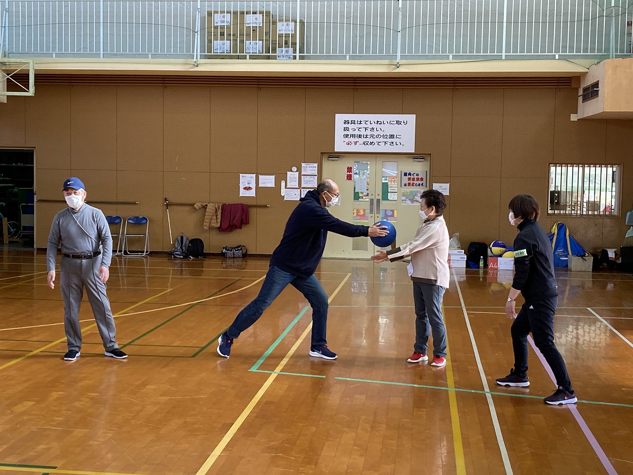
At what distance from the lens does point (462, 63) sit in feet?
42.5

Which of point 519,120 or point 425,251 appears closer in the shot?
point 425,251

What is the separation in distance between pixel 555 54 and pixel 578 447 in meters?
10.8

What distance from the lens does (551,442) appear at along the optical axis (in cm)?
392

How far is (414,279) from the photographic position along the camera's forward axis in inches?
223

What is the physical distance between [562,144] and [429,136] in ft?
9.49

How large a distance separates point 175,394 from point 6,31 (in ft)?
39.8

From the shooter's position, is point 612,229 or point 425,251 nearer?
point 425,251

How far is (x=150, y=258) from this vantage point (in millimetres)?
14109

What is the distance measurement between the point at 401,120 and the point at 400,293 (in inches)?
221

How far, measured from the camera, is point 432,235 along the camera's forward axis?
5.50 meters

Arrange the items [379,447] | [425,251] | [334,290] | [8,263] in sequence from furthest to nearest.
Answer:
[8,263]
[334,290]
[425,251]
[379,447]

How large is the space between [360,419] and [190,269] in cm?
849

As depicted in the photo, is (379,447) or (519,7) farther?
(519,7)

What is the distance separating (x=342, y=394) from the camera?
191 inches

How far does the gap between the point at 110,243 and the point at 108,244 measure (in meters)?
0.02

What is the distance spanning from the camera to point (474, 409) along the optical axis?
14.9 ft

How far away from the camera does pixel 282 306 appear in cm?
843

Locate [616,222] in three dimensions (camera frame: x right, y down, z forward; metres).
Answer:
(6.61, -0.32, 13.91)

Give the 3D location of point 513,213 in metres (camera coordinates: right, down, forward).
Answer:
(1.49, -0.18, 4.79)

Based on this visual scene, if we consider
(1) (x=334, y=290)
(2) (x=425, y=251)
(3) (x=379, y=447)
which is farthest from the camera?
(1) (x=334, y=290)

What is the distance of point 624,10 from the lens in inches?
501

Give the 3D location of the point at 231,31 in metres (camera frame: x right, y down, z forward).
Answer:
(-1.84, -4.45, 13.64)
